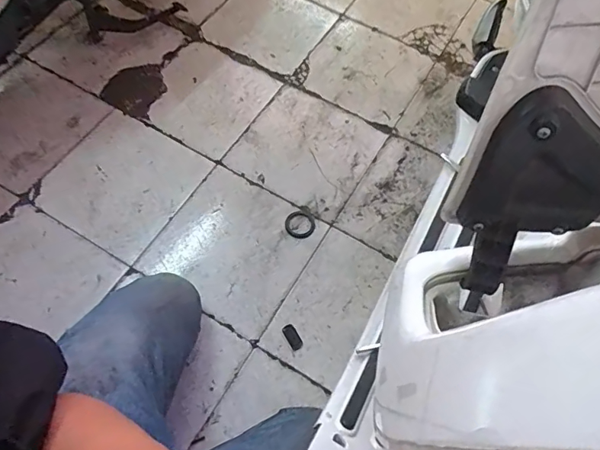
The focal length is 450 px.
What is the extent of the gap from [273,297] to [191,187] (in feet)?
1.038

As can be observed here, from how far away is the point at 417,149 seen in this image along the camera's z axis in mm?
1082

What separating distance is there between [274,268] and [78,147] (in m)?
0.533

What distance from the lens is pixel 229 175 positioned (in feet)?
3.390

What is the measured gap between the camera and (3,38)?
0.832m

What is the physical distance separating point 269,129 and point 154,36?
445 mm

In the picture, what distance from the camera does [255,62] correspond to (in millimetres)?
1185

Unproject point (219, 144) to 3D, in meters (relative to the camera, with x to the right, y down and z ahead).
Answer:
(-0.187, -0.188, 1.061)

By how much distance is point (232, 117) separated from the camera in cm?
109.7

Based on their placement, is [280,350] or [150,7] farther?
[150,7]

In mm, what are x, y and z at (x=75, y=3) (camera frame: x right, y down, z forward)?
(-560, -553, 1136)

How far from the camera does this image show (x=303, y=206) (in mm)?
1004

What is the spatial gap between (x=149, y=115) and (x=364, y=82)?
1.786ft

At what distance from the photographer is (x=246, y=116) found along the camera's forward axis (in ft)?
3.615

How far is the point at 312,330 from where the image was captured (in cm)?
88.3

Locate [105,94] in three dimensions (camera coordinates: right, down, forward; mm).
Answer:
(-501, -335, 1172)

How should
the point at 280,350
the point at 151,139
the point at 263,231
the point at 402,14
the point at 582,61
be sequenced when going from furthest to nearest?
1. the point at 402,14
2. the point at 151,139
3. the point at 263,231
4. the point at 280,350
5. the point at 582,61

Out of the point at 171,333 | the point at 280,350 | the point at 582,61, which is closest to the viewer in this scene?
the point at 582,61

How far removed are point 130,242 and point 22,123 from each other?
0.431m

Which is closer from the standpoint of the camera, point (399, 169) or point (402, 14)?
point (399, 169)

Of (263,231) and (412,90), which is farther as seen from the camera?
(412,90)

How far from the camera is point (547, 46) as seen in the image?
0.921 feet

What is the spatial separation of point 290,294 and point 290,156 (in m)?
0.334
